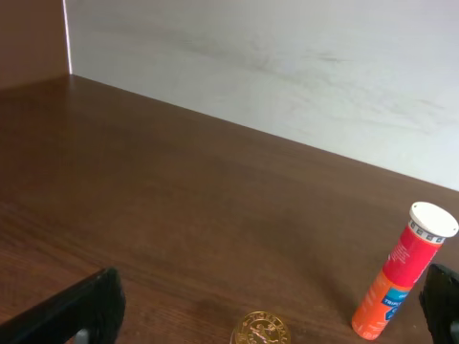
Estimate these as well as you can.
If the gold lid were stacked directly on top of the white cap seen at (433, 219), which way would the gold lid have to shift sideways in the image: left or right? right
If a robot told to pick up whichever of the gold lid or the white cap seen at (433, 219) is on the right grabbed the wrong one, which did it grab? the gold lid
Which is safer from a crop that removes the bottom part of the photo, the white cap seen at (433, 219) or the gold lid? the white cap
